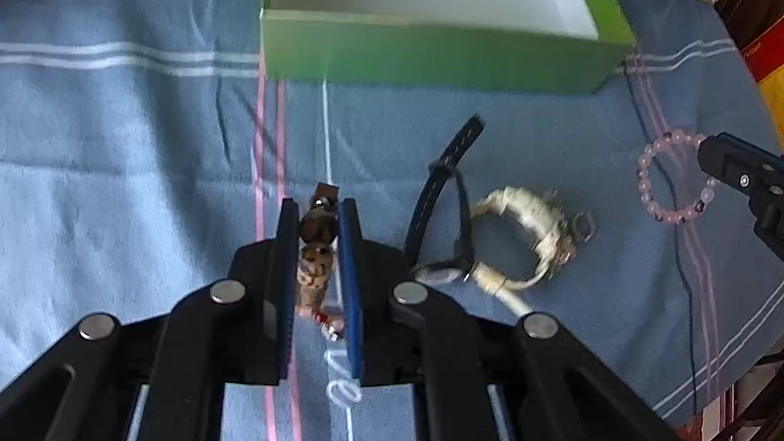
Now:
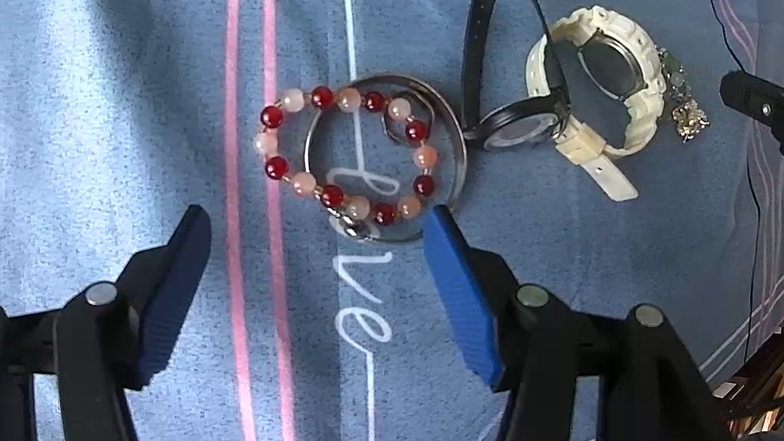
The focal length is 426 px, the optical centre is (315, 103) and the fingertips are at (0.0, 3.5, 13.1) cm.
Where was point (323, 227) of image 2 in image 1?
[318, 334]
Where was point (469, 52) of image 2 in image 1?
[414, 225]
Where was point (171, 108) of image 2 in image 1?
[226, 269]
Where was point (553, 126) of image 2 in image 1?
[462, 276]
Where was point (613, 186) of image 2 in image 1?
[514, 307]
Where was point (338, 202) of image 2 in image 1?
[325, 320]
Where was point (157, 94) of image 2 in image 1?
[217, 262]
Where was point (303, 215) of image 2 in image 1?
[306, 327]
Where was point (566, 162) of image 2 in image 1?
[484, 292]
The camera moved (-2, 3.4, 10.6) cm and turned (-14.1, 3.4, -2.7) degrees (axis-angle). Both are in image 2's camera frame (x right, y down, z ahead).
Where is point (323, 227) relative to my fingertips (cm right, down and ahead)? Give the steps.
Match in image 1: (318, 334)
Lens distortion: large, but it mostly cancels out here
Corrected for the turn = (318, 334) rotated by (14.1, -3.4, 2.7) degrees = (286, 212)
Disparity in x = 286 - 323 = -37 px
Pixels from centre = 286 - 315 = -29 px
Depth = (focal length · move right - pixels from centre · move ahead) / disparity = (426 · (-2) - (-29) · 10.6) / (-37) = (-852 - (-307.4)) / (-37) = -544.6 / (-37) = 14.7 cm
Right of the camera = (x - centre x) · depth / focal length = (323 - 315) · 14.7 / 426 = 0.3 cm
Down from the camera = (y - centre y) · depth / focal length = (227 - 103) · 14.7 / 426 = 4.3 cm
Offset = (right, down, depth) - fingertips = (0.3, 4.3, 14.7) - (0.0, 3.5, 13.1) = (0.3, 0.8, 1.6) cm
Would the fingertips close on that exact spot? maybe
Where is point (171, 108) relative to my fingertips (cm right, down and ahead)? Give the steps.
Match in image 1: (226, 269)
Lens distortion: too large to triangulate
Depth by eye ≈ 14.7 cm
Right of the camera ≈ -5.2 cm
Down from the camera ≈ 0.2 cm
Offset = (right, down, depth) - fingertips = (-5.2, 0.2, 14.7) - (0.0, 3.5, 13.1) = (-5.2, -3.3, 1.6) cm
Would the fingertips close on that exact spot? no
